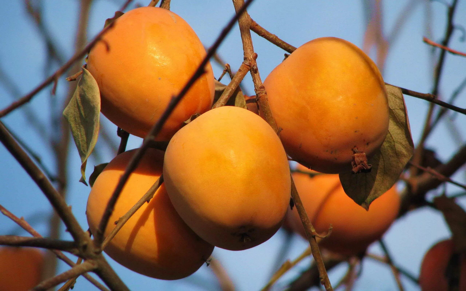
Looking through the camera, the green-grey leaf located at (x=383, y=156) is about 40.0 cm away.
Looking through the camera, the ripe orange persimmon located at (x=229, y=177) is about 30.6 cm away.
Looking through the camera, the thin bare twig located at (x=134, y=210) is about 31.6 cm away.
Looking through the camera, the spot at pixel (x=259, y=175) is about 31.0 cm away.
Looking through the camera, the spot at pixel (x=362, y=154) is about 34.6 cm away.
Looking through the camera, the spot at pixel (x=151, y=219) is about 34.6 cm away.
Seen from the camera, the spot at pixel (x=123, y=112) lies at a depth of 34.5 cm.
